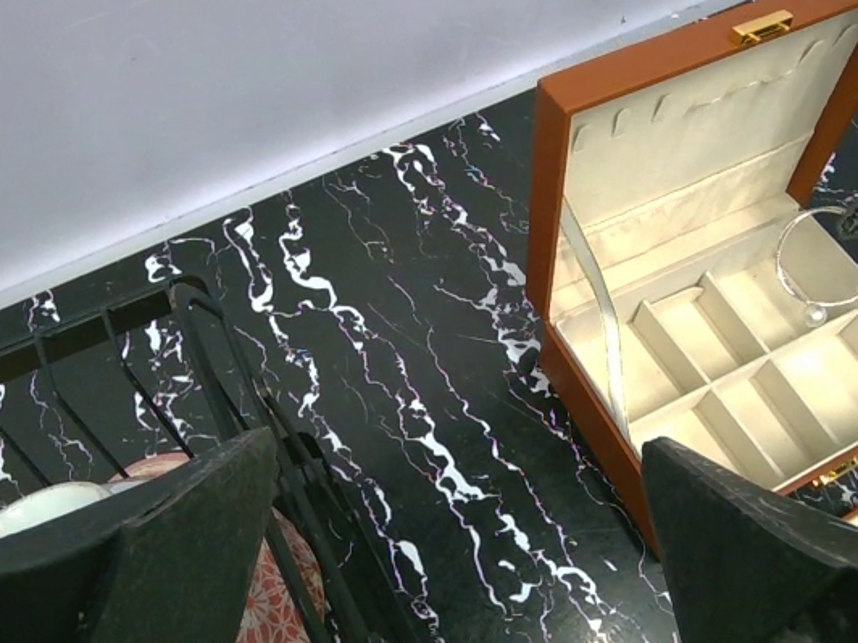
If the arm on the image's left takes whichever of the two is further left, which does it take, the gold clasp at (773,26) or the marble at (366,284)?
A: the gold clasp
B: the marble
B: the marble
Suppose a leash fixed at the camera lets a toy go as far as the gold clasp at most. Could the toy get to the marble?
A: yes
B: no
B: no
From the camera's view, is it untrue that the marble is not to the left of the gold clasp?
A: yes
B: no
A: yes
To stretch a string straight from the camera to one object, which needs the longer string, the gold clasp or the marble?
A: the marble
B: the gold clasp
A: the marble
